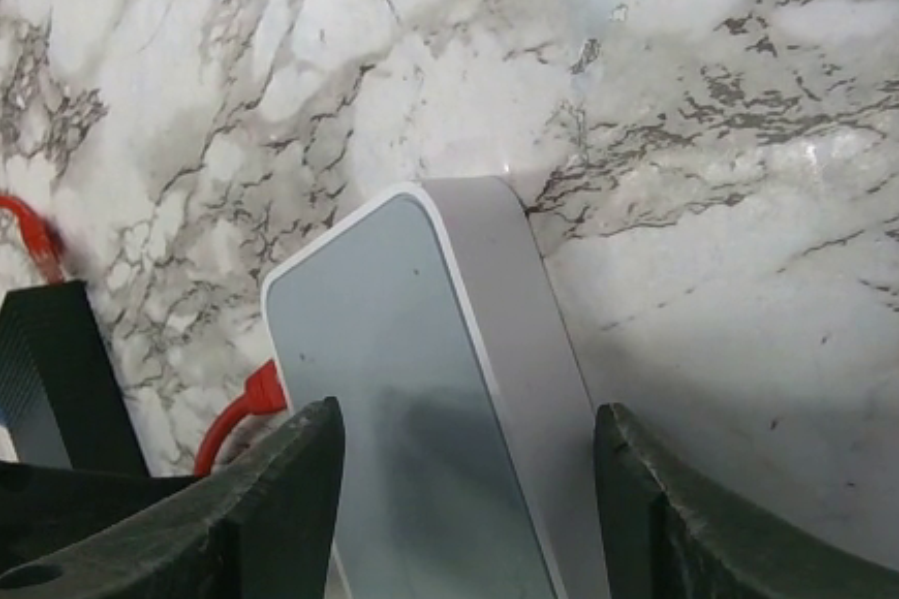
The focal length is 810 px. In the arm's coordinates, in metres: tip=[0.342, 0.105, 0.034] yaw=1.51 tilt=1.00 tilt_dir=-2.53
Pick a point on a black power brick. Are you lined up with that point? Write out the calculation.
Black power brick: pixel (44, 358)
Spot straight below the gripper: (466, 423)
Error right in the image ≈ -0.229 m
Error up in the image ≈ -0.018 m, ignoring height (the point only appears above the landing spot because of the viewpoint)
Image right, in the arm's axes = (cos(yaw), sin(yaw)) = (cos(1.51), sin(1.51)) = (0.061, 0.998)
Image up, in the arm's axes = (-sin(yaw), cos(yaw)) = (-0.998, 0.061)
Move = error right × image right + error up × image up = -0.229 × (0.061, 0.998) + (-0.018) × (-0.998, 0.061) = (0.004, -0.230) m
New position = tip + move = (0.342, 0.105) + (0.004, -0.230) = (0.346, -0.125) m
Distance to move = √(0.004² + (-0.230)²) = 0.230 m
Lined up (within 0.02 m)? 0.230 ≥ 0.02, so no
